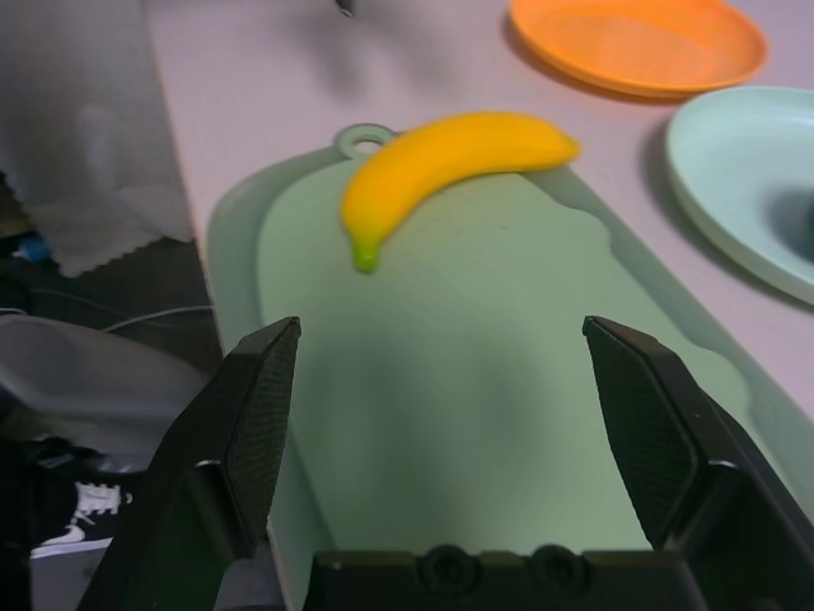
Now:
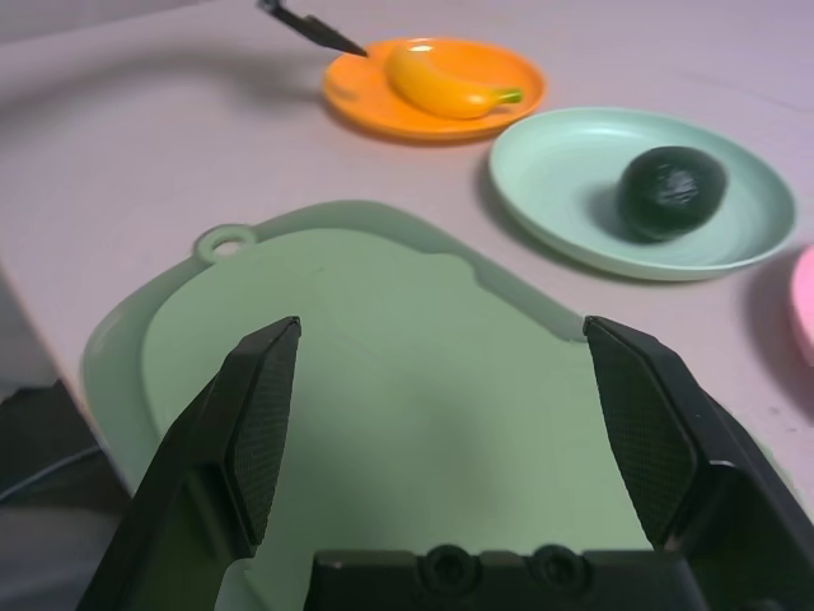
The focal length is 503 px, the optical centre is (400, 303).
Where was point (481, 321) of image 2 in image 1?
[600, 292]
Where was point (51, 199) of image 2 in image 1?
[226, 61]
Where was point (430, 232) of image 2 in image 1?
[576, 186]
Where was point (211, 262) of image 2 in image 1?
[349, 157]
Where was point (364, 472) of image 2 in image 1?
[431, 397]
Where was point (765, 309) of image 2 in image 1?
out of view
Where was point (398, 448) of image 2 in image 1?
[472, 386]
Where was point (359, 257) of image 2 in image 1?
[493, 191]
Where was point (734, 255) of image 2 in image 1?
out of view
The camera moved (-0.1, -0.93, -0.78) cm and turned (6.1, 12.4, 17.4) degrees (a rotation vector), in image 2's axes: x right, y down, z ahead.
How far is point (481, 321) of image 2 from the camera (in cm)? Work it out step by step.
Same point in image 1: (600, 292)
Lens distortion: small
With the camera's turn undone = (600, 292) rotated by (-6.1, -12.4, -17.4) degrees = (480, 304)
Shift in y = 304 - 321 = -17 px
Pixels from centre = 304 - 303 = 1 px
Depth = (focal length * move down - pixels from centre * move ahead) / shift = (503 * (-0.93) - 1 * (-0.78)) / (-17) = (-467.79 - (-0.78)) / (-17) = -467.01 / (-17) = 27.5 cm
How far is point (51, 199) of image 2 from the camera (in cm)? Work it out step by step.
Same point in image 1: (226, 61)
Lens distortion: small
With the camera's turn undone = (226, 61) rotated by (-6.1, -12.4, -17.4) degrees = (39, 183)
Shift in y = 183 - 199 = -16 px
Pixels from centre = 183 - 303 = -120 px
Depth = (focal length * move down - pixels from centre * move ahead) / shift = (503 * (-0.93) - (-120) * (-0.78)) / (-16) = (-467.79 - 93.6) / (-16) = -561.39 / (-16) = 35.1 cm
